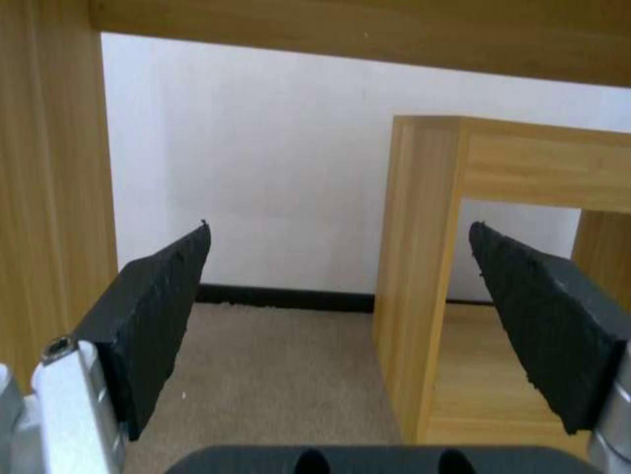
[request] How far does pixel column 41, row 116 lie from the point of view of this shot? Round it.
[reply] It's 48 centimetres away.
